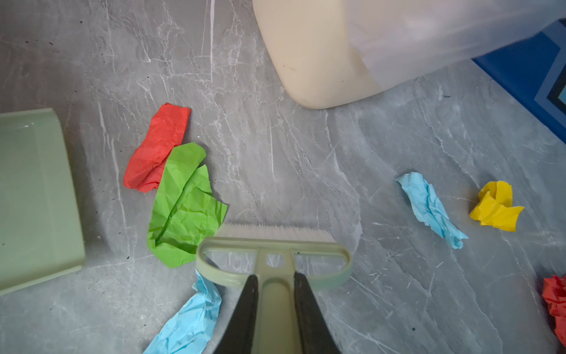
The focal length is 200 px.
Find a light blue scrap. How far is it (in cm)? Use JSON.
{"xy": [186, 321], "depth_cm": 15.9}
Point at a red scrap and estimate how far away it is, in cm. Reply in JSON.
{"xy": [158, 147], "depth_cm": 18.9}
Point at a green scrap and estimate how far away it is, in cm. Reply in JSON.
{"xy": [183, 205], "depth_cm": 18.4}
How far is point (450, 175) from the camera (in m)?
0.26
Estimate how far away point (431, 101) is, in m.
0.28
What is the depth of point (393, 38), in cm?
10.3
